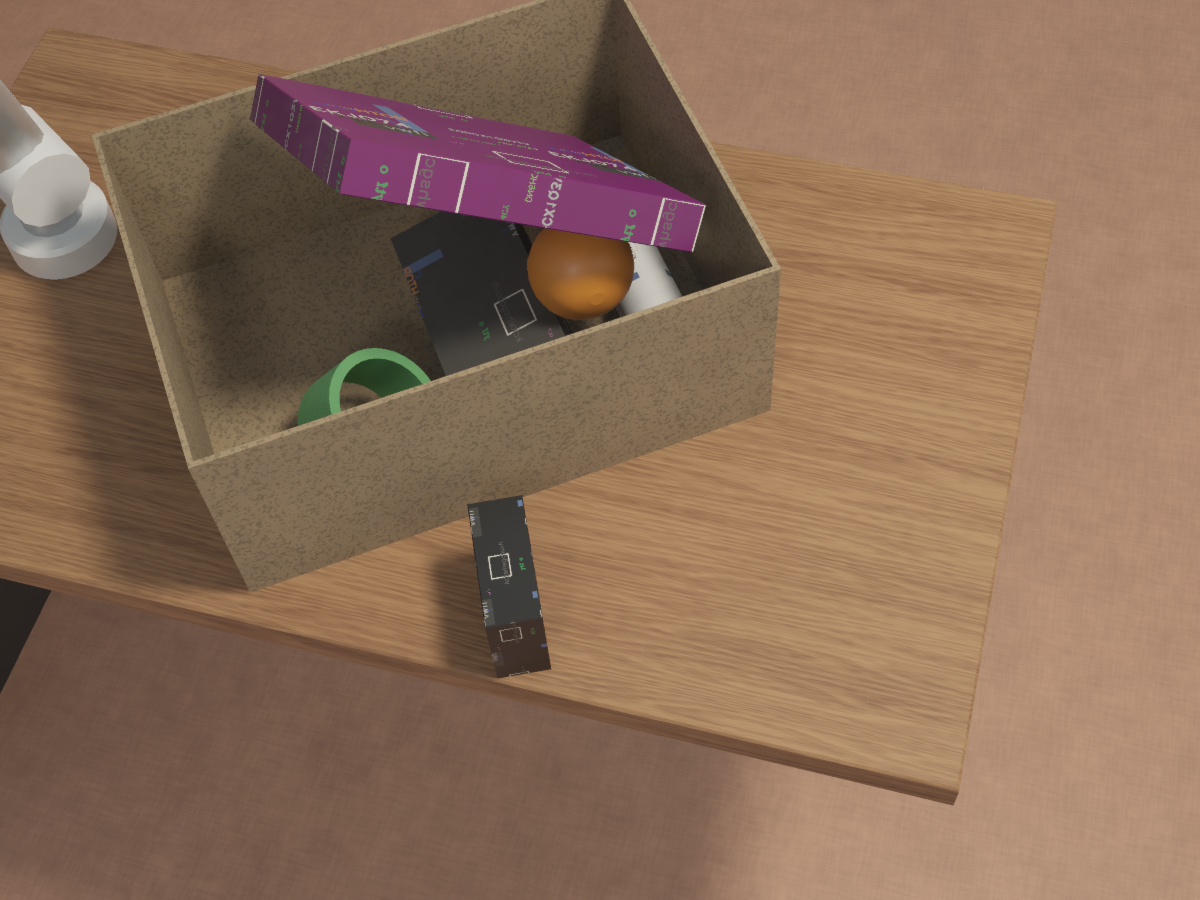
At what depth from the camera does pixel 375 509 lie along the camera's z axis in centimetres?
113.5

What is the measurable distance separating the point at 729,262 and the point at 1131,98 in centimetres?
140.1

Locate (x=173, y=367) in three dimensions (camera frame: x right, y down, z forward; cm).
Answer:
(-29.1, -5.6, 112.4)

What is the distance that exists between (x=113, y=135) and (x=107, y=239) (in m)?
0.16

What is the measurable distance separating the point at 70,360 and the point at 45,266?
3.31 inches

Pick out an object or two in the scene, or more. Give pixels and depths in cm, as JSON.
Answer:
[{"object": "box", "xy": [470, 165], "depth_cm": 100.9}]

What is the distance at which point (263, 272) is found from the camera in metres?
1.31

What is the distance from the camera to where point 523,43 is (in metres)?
1.25

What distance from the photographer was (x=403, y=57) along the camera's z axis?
1.21 metres

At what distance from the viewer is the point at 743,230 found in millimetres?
1119

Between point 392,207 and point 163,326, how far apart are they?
9.92 inches

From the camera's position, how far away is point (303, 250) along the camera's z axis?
132.1 cm

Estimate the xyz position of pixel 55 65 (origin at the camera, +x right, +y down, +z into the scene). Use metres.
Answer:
(-0.479, -0.338, 1.448)

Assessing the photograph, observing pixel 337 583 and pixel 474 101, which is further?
pixel 474 101

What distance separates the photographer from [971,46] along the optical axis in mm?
2424

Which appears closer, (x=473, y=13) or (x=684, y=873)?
(x=684, y=873)

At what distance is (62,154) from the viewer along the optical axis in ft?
4.05

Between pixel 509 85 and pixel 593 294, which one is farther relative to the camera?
pixel 509 85
